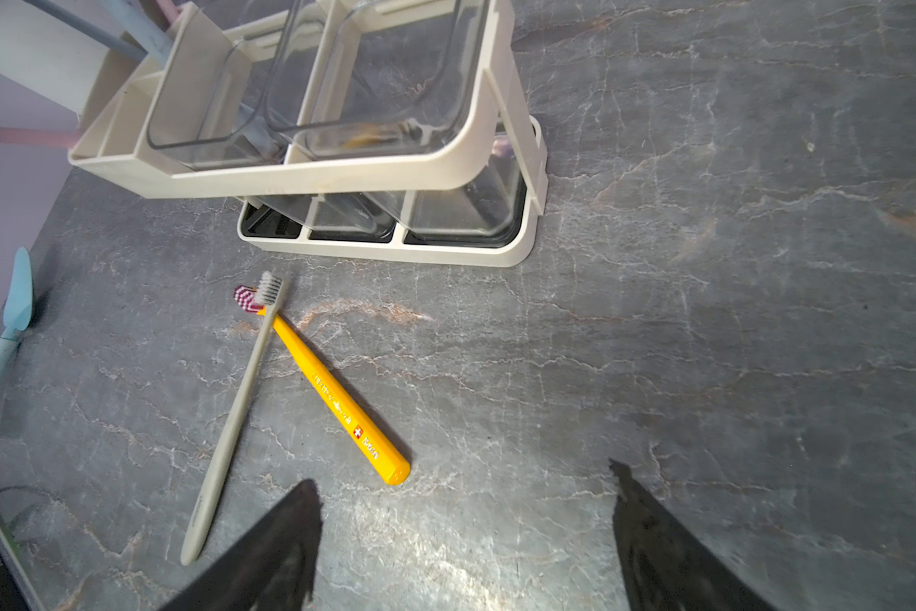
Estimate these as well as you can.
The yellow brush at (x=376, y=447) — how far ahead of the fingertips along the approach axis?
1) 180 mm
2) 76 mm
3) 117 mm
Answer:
2)
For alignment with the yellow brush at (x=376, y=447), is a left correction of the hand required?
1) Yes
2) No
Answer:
1)
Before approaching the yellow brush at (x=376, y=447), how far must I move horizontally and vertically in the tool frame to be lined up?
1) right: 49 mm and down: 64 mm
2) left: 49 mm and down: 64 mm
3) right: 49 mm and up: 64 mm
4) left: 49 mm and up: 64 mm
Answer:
2)
